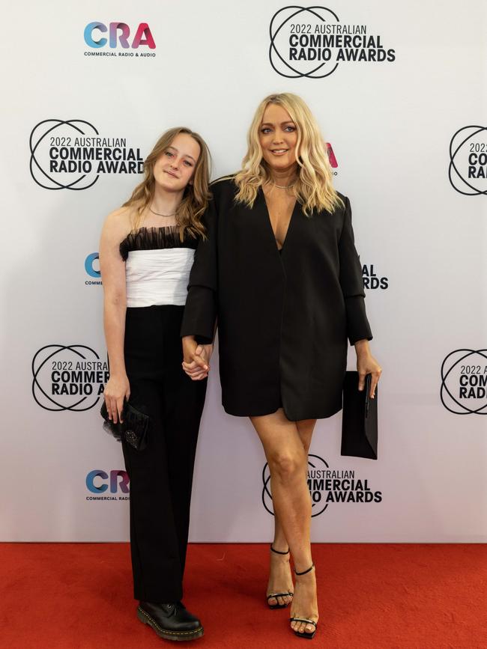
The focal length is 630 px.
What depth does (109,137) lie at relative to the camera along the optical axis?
3.07m

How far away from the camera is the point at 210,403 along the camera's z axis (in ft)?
10.6

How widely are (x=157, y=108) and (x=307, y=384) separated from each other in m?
1.56

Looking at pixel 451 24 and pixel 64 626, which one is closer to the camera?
pixel 64 626

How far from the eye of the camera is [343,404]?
2678mm

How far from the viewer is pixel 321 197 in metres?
2.49

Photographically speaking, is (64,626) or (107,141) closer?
(64,626)

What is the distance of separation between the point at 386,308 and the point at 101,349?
147 centimetres

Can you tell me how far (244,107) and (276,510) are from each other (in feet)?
6.22

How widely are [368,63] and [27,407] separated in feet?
7.94

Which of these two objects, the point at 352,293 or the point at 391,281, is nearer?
the point at 352,293

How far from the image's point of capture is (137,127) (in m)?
3.07

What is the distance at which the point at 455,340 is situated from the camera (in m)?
3.23

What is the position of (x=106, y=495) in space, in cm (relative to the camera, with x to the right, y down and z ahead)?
(-71, 89, 326)

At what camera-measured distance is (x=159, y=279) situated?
2.47 m

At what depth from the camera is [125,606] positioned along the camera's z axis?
2.63 metres

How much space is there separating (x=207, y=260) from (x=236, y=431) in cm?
115

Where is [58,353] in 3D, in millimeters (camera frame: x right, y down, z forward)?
(-935, 148, 3182)

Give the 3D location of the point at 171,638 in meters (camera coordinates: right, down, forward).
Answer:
(-0.27, 1.19, 2.38)

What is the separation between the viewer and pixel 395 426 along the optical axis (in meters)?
3.27

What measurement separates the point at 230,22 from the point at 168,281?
141 centimetres
